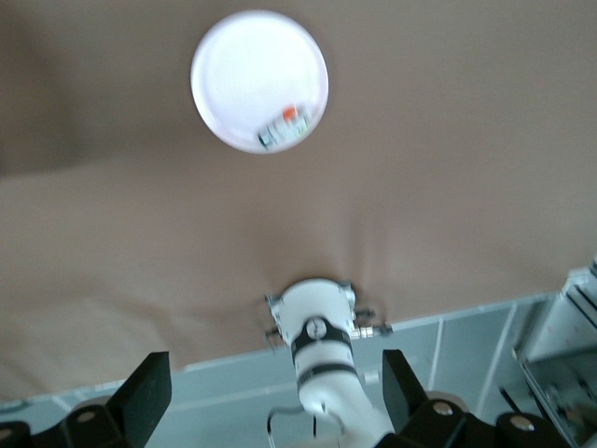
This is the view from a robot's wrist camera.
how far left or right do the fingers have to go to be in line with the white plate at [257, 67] Left by 1.7 inches
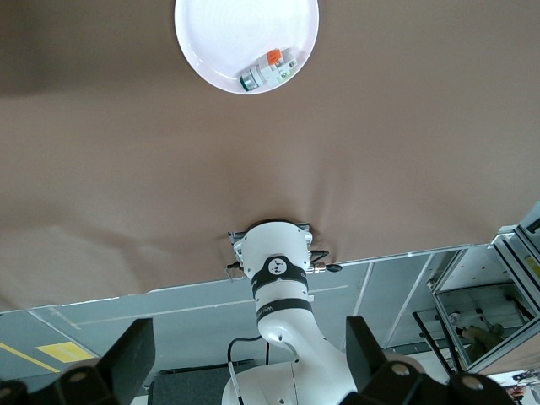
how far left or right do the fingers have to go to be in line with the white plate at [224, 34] Left by 2.0 inches
